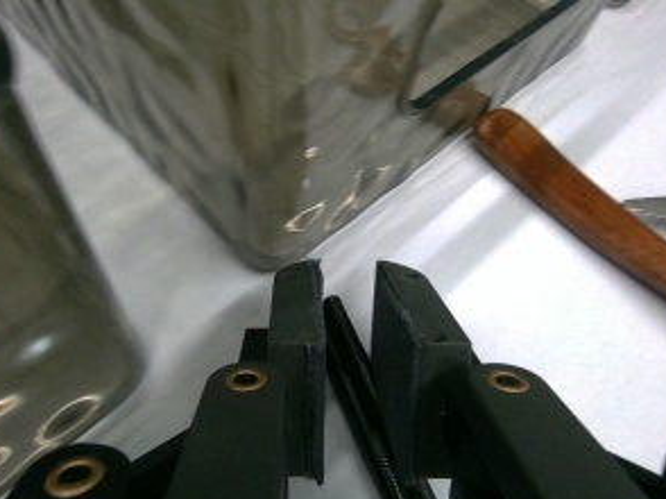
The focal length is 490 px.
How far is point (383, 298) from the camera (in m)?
0.088
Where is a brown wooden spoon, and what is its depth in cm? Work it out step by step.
Pixel: (515, 146)
Edges: (616, 263), (644, 228)
Span in the image = sqrt((644 - 616)^2 + (263 - 228)^2) = 45 px
Actual span: about 1.2 cm
Distance from the camera = focal length * actual span / span in the image = 490 * 1.2 / 45 = 13.1 cm
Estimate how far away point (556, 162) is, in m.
0.136
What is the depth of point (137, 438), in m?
0.103
